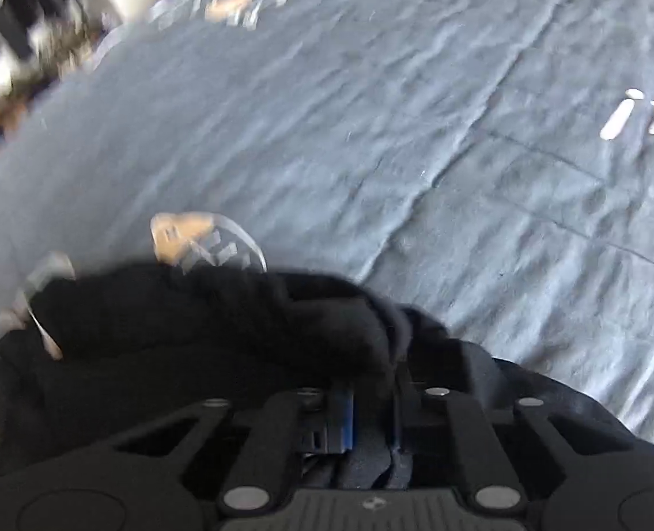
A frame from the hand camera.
the spot at (541,270) distance to camera (millimetres): 218
farther from lens, the spot at (648,130) or the spot at (448,401): spot at (648,130)
the spot at (388,133) depth (millimetres): 296
line length the spot at (544,474) to the spot at (645,46) (millimetres): 447
